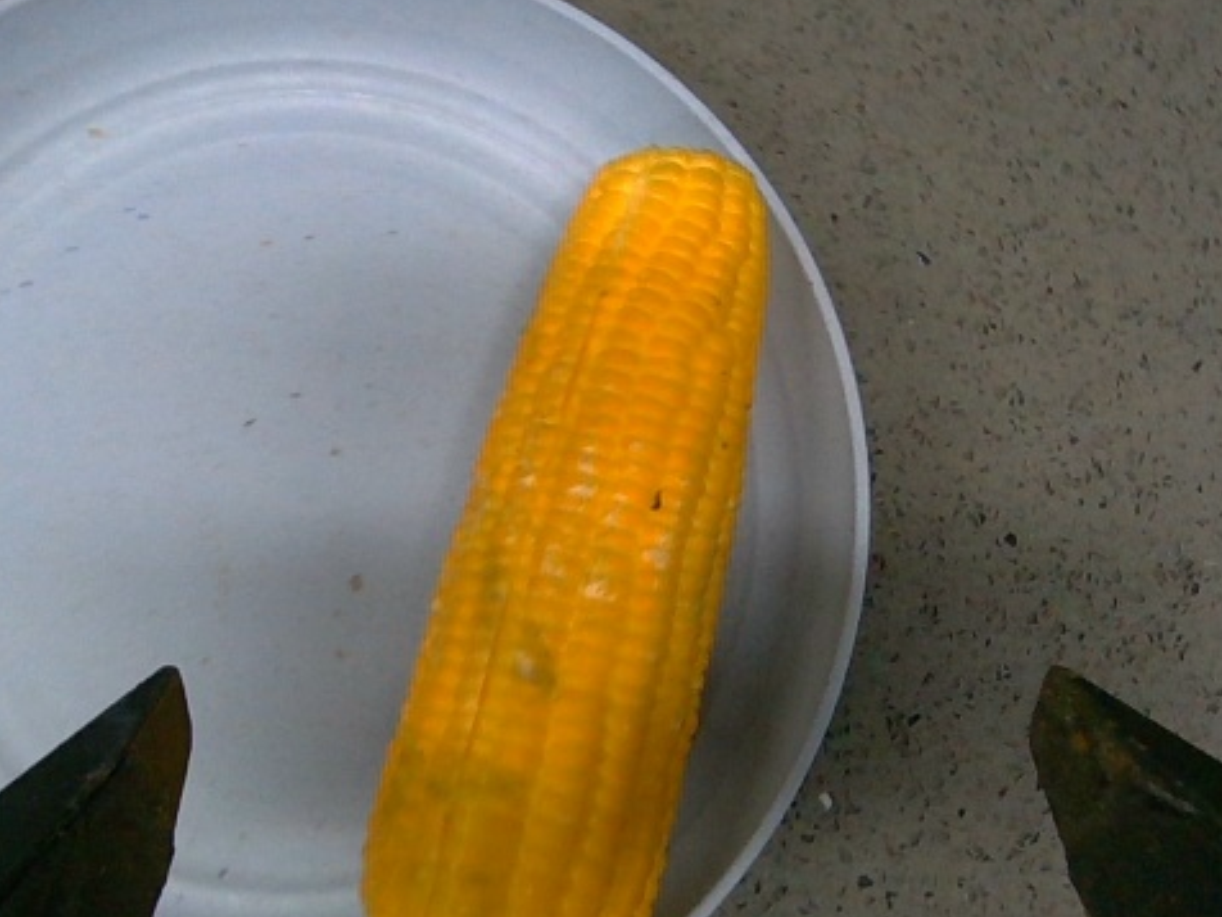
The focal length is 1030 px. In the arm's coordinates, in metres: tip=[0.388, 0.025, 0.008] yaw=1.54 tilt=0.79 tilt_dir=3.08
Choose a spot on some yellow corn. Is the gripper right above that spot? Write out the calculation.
Yellow corn: at (584, 568)
Spot straight below the gripper: (538, 709)
Error right in the image ~ 0.007 m
Error up in the image ~ 0.022 m
Image right, in the arm's axes = (cos(yaw), sin(yaw)) = (cos(1.54), sin(1.54)) = (0.031, 1.000)
Image up, in the arm's axes = (-sin(yaw), cos(yaw)) = (-1.000, 0.031)
Move = error right * image right + error up * image up = 0.007 * (0.031, 1.000) + 0.022 * (-1.000, 0.031) = (-0.022, 0.008) m
New position = tip + move = (0.388, 0.025) + (-0.022, 0.008) = (0.366, 0.033) m
Length of the move = sqrt((-0.022)**2 + 0.008**2) = 0.023 m
Lined up (within 0.02 m)? 0.023 >= 0.02, so no
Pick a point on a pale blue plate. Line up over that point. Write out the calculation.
Pale blue plate: at (73, 427)
Spot straight below the gripper: (538, 709)
Error right in the image ~ -0.094 m
Error up in the image ~ 0.056 m
Image right, in the arm's axes = (cos(yaw), sin(yaw)) = (cos(1.54), sin(1.54)) = (0.031, 1.000)
Image up, in the arm's axes = (-sin(yaw), cos(yaw)) = (-1.000, 0.031)
Move = error right * image right + error up * image up = -0.094 * (0.031, 1.000) + 0.056 * (-1.000, 0.031) = (-0.059, -0.092) m
New position = tip + move = (0.388, 0.025) + (-0.059, -0.092) = (0.329, -0.067) m
Length of the move = sqrt((-0.059)**2 + (-0.092)**2) = 0.109 m
Lined up to begin with (within 0.02 m)? 0.109 >= 0.02, so no
